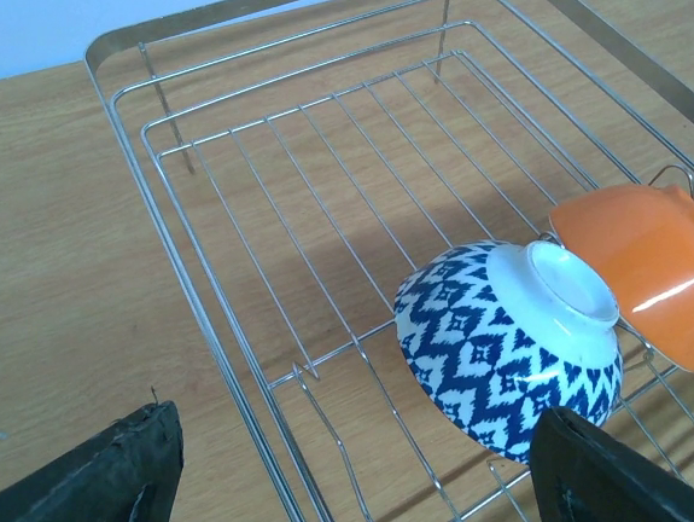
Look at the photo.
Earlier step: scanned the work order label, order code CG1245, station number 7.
What's the depth of the surface at (47, 483) in this frame? Measure in cm. Answer in a sentence. In camera coordinates, the surface at (47, 483) has a depth of 6.1cm.
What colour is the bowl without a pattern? Orange
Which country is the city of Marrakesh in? Morocco
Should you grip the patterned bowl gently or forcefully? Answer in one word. Gently
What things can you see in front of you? I can see two bowls, a metal wire rack and a wood-grain surface, with dark gripper fingers at the edge.
camera distance: the orange bowl @ (659, 274) less than the blue-and-white bowl @ (501, 341)? Write 1 for yes and 0 for no. 0
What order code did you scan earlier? CG1245
